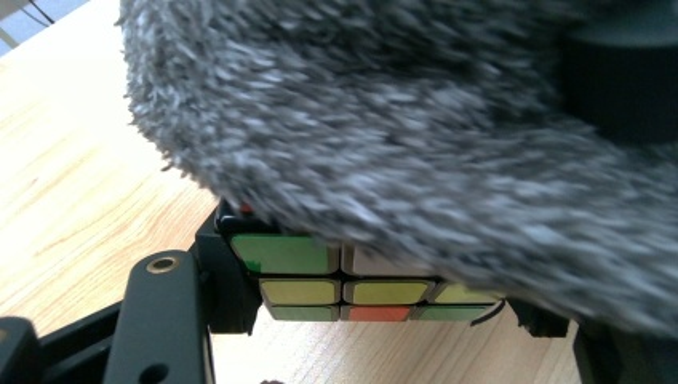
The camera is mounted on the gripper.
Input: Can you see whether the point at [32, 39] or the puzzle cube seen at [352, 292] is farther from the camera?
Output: the point at [32, 39]
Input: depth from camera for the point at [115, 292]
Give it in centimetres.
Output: 17.8 cm
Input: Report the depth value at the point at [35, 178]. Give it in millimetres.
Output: 232 mm
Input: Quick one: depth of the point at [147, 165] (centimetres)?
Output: 22.1 cm
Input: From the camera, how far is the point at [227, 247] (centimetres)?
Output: 7.0 cm
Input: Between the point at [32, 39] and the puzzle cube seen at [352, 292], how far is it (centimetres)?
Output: 42.3 cm
